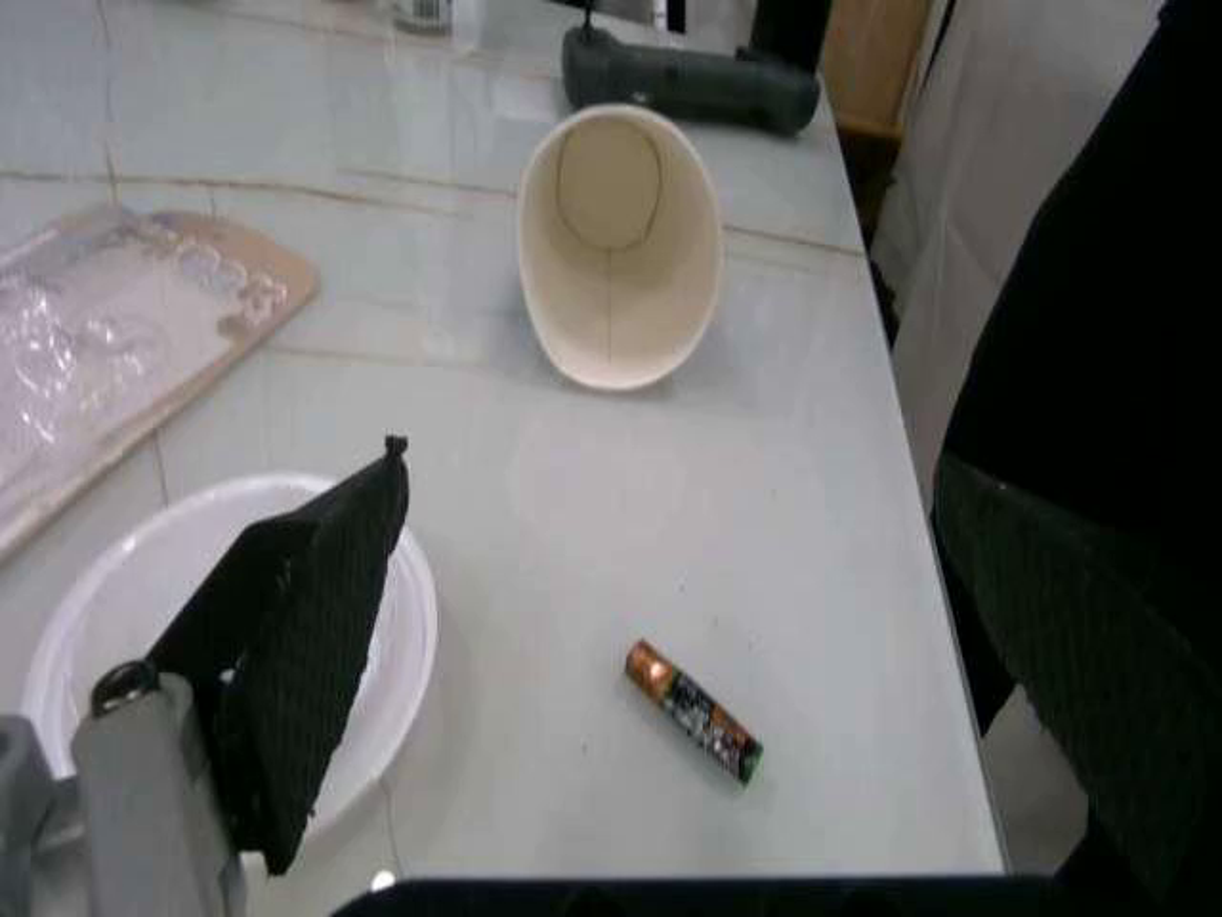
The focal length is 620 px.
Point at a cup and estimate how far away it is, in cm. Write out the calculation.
Pixel: (600, 287)
Edges: (518, 247), (720, 247)
Size in the image = 720 - 518 = 202 px
Actual size ≈ 8.7 cm
Distance from the camera = focal length * actual size / size in the image = 620 * 8.7 / 202 = 26.7 cm
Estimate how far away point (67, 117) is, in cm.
39.1
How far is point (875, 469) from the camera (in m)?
0.29
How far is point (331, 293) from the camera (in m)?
0.31
